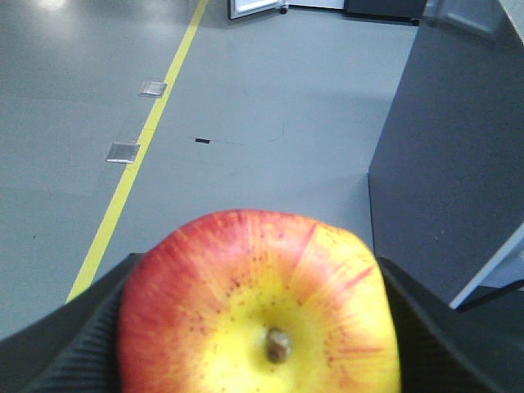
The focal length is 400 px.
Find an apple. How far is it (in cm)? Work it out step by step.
Position in the image: (251, 300)
Endpoints: (122, 301), (386, 301)
Size in pixels = 386 - 122 = 264 px
True size ≈ 6.2 cm
Depth = focal length × true size / size in pixels = 400 × 6.2 / 264 = 9.4 cm
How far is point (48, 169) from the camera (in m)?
1.66
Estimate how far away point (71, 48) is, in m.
2.25
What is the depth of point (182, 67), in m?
2.15
